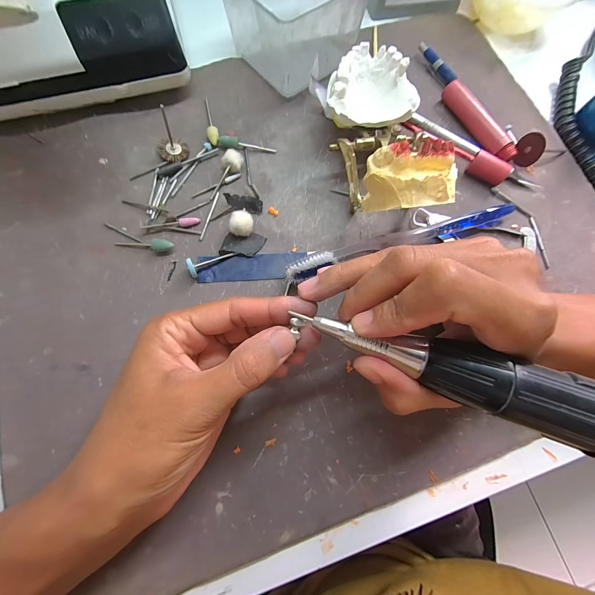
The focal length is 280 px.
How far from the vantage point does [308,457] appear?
182 millimetres

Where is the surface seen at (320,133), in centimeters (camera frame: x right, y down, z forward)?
(2.1, -14.8, 25.1)

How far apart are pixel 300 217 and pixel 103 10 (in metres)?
0.199

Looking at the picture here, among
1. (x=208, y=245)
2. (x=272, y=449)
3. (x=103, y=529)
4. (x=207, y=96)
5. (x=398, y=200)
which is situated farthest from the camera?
(x=207, y=96)

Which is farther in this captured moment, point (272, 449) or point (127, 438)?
point (272, 449)

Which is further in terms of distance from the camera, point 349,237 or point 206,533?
point 349,237

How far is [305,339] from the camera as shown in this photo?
143mm

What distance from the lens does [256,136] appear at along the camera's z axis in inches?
9.71

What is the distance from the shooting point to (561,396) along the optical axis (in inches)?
4.16

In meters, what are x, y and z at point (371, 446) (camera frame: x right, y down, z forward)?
(0.049, 0.099, 0.184)

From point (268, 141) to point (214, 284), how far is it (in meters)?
0.138

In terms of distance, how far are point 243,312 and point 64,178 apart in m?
0.213

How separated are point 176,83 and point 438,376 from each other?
29.6 cm

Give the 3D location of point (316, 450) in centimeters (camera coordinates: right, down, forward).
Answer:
(1.3, 10.1, 18.3)

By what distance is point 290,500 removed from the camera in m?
0.175

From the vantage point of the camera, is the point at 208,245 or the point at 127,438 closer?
the point at 127,438

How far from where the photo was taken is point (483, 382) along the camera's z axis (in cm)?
11.2

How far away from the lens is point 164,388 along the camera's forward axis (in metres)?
0.127

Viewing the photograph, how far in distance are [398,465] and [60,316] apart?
25.7 centimetres

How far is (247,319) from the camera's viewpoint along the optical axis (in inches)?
5.81

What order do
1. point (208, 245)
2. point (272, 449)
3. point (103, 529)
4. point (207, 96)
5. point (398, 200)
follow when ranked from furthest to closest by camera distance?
point (207, 96), point (208, 245), point (272, 449), point (398, 200), point (103, 529)

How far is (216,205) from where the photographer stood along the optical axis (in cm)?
22.8

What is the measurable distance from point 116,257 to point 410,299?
21.5 cm
